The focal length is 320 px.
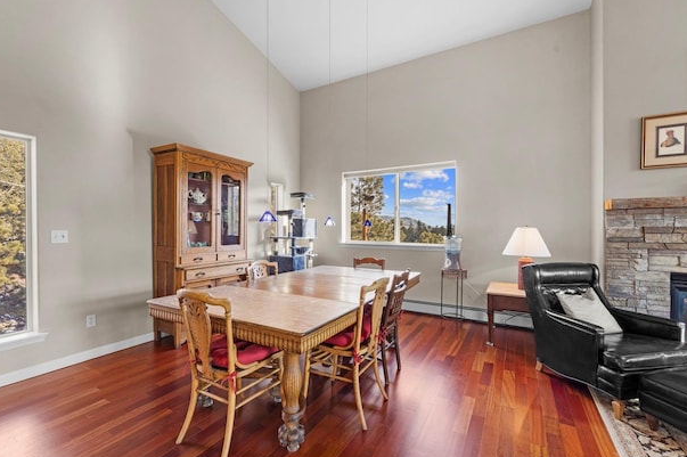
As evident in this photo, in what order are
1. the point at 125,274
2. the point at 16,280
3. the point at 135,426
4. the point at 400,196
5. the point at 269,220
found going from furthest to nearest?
the point at 400,196 → the point at 269,220 → the point at 125,274 → the point at 16,280 → the point at 135,426

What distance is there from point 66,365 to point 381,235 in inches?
159

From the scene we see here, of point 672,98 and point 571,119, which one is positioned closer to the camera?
point 672,98

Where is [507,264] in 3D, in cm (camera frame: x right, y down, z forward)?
(210, 46, 414)

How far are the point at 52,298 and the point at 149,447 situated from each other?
1852 millimetres

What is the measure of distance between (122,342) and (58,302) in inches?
28.9

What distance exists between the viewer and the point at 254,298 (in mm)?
2287

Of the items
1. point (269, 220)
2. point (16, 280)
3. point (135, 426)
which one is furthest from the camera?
point (269, 220)

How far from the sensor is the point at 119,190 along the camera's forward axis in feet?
10.6

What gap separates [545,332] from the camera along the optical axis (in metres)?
2.77

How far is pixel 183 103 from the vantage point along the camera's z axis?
3830 mm

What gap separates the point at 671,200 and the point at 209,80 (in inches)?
199

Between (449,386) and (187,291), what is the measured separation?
2.12 metres

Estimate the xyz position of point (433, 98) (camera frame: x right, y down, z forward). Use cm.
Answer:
(127, -185, 458)

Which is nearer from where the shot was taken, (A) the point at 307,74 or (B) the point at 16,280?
(B) the point at 16,280

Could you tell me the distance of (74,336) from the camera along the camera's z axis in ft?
9.56

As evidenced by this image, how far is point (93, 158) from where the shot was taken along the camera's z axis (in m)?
3.04

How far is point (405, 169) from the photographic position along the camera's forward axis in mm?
4857

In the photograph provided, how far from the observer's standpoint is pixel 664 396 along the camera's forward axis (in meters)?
1.92

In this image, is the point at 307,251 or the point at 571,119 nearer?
the point at 571,119

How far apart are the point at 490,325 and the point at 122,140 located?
4359 mm

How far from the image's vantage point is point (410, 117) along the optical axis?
4.76 m

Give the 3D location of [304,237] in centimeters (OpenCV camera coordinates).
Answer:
(-59, 14, 487)
